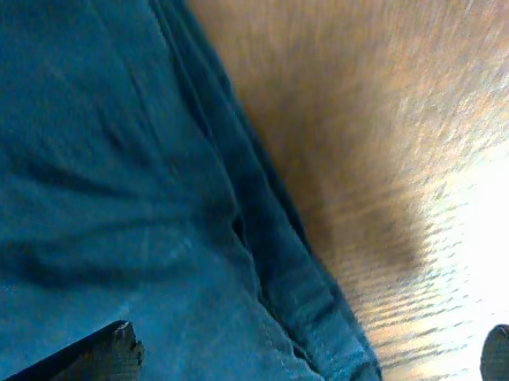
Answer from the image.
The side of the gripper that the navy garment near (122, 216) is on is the left.
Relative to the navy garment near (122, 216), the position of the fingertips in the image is lower.
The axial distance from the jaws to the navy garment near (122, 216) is 36 mm.
